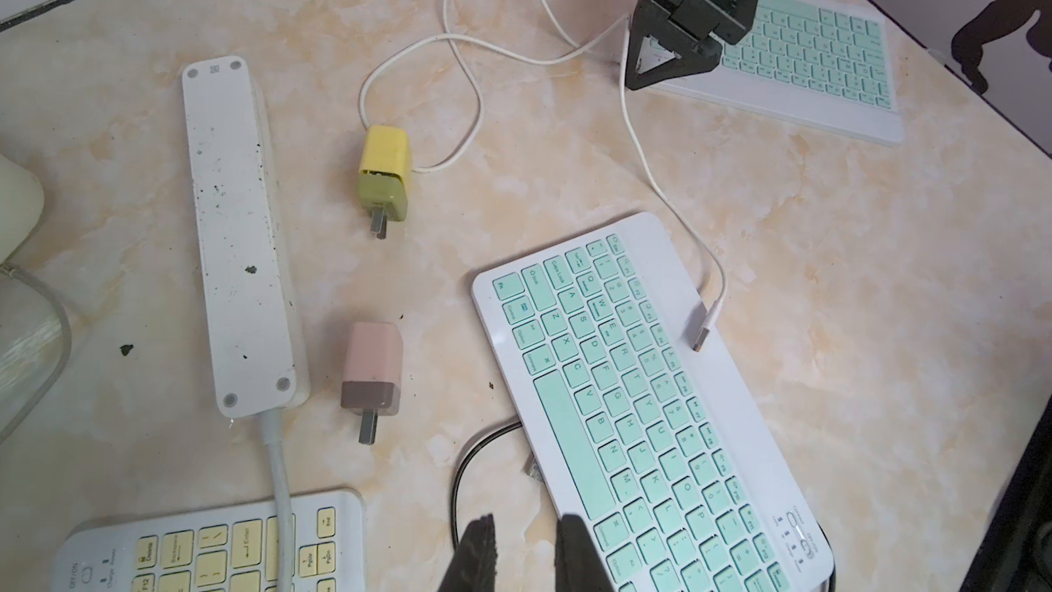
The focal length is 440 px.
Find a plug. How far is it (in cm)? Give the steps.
Position in the image: (372, 364)
Edge pixels: (343, 381), (400, 385)
Apparent span = √((400 - 343)² + (385 - 381)²) = 57 px
True span ≈ 2.9 cm
Depth = focal length · true span / apparent span = 440 · 2.9 / 57 = 22.4 cm
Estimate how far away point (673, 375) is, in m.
0.297
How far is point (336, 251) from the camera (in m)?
0.296
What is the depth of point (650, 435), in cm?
28.0
